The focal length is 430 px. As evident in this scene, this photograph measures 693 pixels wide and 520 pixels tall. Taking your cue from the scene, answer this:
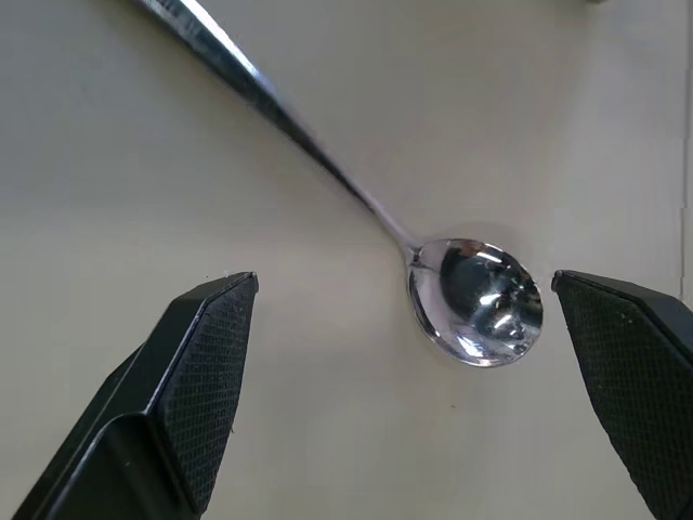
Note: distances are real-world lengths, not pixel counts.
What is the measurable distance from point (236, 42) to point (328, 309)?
3.20 inches

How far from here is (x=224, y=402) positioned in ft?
0.26

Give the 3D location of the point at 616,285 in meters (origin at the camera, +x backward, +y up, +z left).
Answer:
(-0.083, -0.005, -0.054)

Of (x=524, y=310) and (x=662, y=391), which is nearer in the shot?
(x=662, y=391)

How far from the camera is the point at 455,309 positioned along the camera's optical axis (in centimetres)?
14.9

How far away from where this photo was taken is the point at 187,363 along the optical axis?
0.07 metres

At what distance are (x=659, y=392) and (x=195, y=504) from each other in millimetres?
75

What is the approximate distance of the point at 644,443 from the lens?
7.0 centimetres

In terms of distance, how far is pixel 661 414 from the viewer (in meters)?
0.07

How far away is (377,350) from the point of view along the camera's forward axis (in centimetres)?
14.4

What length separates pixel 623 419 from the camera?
76 millimetres

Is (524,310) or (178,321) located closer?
(178,321)

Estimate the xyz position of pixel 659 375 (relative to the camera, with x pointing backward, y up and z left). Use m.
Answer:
(-0.067, -0.018, -0.050)

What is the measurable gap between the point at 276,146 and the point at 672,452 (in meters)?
0.11

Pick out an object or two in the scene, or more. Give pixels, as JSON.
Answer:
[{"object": "metal spoon", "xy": [475, 298]}]

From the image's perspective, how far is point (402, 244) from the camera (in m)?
0.15

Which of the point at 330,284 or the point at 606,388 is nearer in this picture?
the point at 606,388
